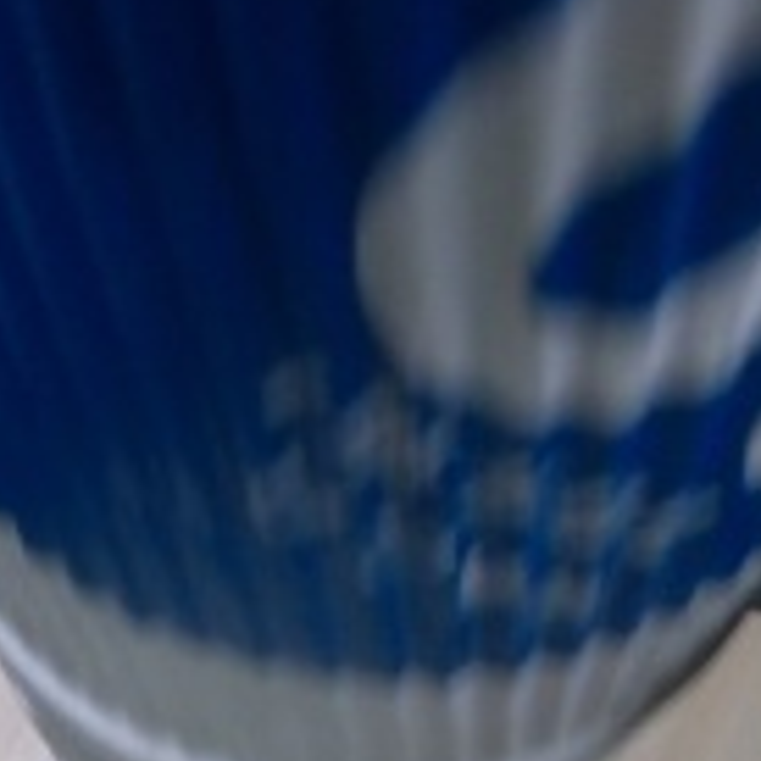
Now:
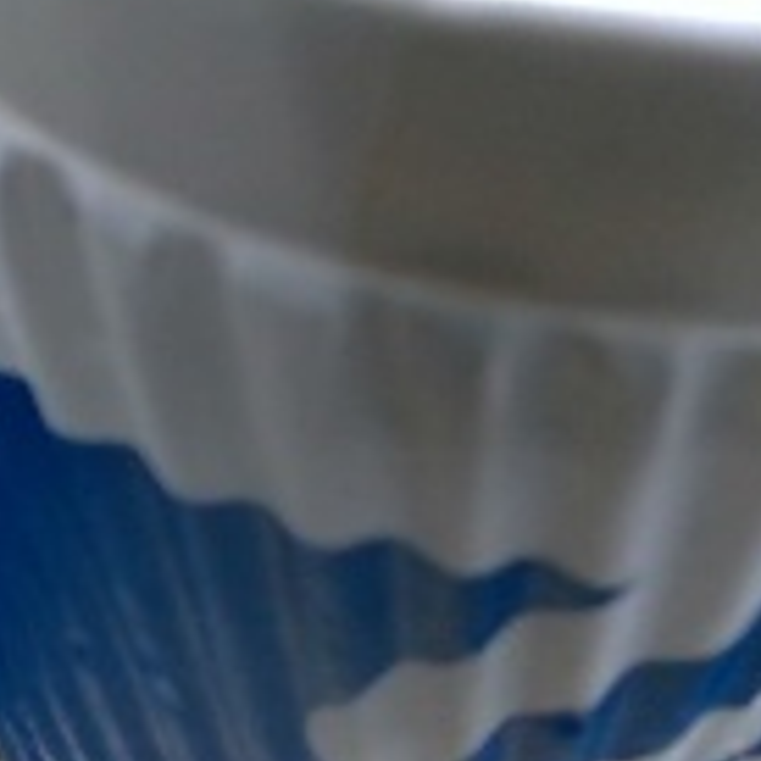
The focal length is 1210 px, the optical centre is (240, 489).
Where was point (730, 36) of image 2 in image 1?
out of view
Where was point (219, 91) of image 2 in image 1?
out of view
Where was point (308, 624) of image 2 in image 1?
moved
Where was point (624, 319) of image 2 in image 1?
out of view
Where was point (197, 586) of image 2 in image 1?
moved
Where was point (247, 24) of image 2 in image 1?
out of view
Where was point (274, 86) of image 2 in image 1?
out of view
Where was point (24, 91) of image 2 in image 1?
out of view
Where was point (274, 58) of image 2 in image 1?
out of view
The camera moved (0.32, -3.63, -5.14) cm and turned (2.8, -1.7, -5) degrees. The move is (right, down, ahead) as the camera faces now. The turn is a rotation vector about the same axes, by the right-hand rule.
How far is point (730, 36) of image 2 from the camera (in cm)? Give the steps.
Match in image 1: out of view, so can't triangulate
Depth by eye ≈ 3.2 cm
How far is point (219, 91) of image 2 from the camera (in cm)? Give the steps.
Match in image 1: out of view, so can't triangulate
Depth by eye ≈ 3.6 cm
